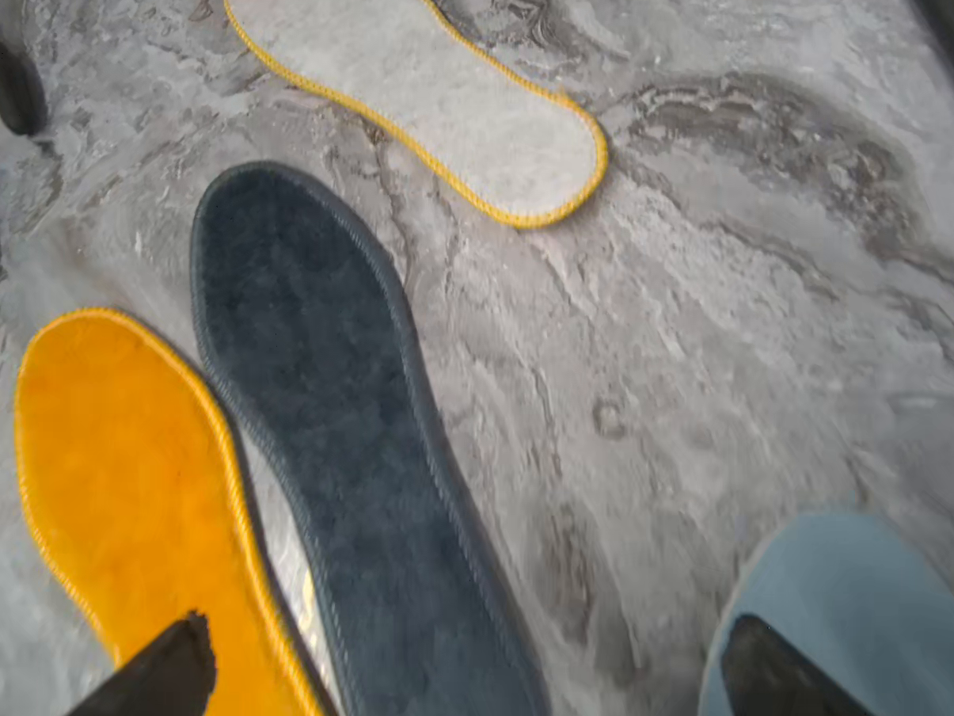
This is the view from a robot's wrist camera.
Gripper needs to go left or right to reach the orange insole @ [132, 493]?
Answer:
left
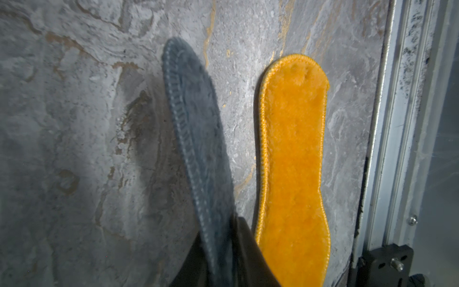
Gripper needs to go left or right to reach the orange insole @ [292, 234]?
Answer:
right
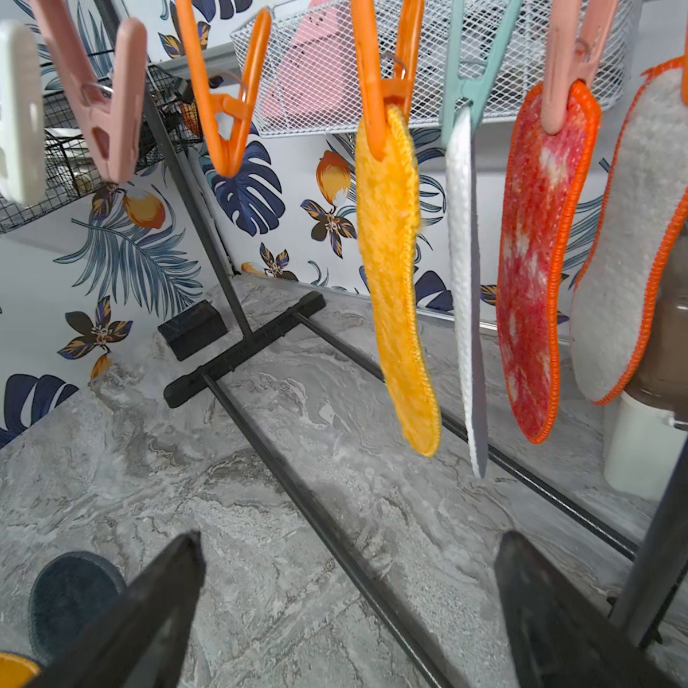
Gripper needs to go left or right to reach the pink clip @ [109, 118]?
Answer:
left
